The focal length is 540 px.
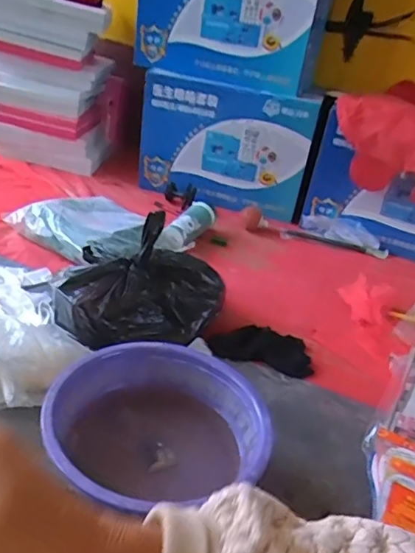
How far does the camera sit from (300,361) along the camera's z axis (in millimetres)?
974

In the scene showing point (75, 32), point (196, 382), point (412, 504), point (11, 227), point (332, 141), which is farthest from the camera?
point (75, 32)

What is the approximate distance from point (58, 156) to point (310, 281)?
2.703ft

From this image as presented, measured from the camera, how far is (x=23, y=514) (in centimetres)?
23.0

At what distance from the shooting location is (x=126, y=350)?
769 mm

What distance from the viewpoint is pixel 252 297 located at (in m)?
1.142

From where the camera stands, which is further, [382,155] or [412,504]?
[382,155]

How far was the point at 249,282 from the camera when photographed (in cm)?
118.5

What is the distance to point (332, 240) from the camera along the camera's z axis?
1403 mm

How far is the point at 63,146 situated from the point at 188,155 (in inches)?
14.68

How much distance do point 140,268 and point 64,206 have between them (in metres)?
0.405

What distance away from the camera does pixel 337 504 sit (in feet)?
2.422

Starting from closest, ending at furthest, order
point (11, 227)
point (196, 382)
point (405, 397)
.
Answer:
point (196, 382), point (405, 397), point (11, 227)

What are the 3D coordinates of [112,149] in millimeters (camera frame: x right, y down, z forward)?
(-296, -392, 1677)

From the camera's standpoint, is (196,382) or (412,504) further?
(196,382)

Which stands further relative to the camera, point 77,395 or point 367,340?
point 367,340

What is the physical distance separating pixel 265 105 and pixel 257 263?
0.400 meters

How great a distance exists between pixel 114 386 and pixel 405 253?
36.04 inches

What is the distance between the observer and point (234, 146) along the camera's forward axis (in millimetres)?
1423

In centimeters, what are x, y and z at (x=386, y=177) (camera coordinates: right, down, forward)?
(42.0, -23.2, 132.6)

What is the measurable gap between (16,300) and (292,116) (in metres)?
0.793

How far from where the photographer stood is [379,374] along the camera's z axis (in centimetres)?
99.6

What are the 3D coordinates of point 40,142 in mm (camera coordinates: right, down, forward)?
(-483, -385, 1548)
